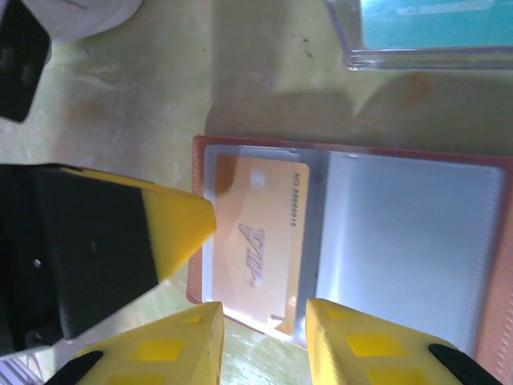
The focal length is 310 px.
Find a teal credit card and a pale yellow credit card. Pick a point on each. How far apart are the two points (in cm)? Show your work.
Teal credit card: at (394, 24), depth ≈ 10.9 cm
Pale yellow credit card: at (260, 196), depth ≈ 15.3 cm
Difference in the image plane ≈ 7.7 cm
Depth difference = 15.3 − 10.9 = 4.4 cm
Straight-line distance = √(difference in the image plane² + depth difference²) = √(7.7² + 4.4²) = 8.9 cm
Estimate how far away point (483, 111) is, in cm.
11.1
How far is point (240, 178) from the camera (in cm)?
16.0
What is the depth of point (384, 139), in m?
0.13
